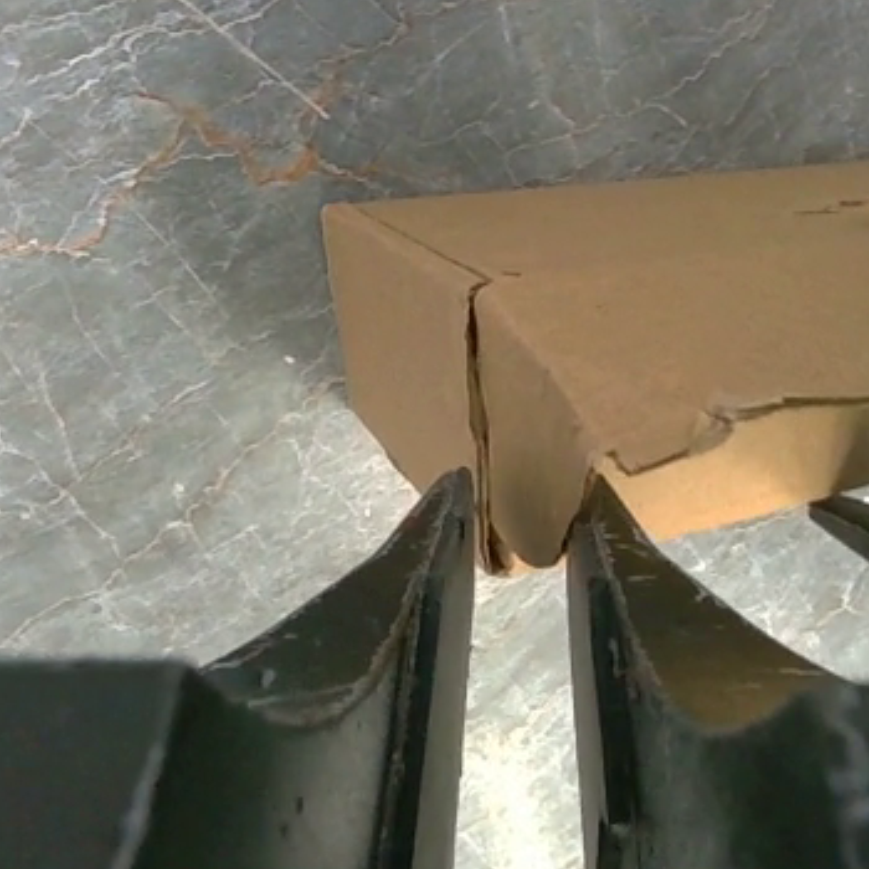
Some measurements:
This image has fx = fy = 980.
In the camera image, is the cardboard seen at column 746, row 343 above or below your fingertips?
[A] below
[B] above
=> [B] above
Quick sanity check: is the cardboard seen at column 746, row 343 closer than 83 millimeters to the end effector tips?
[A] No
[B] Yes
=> [B] Yes
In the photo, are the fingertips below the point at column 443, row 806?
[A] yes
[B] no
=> [B] no
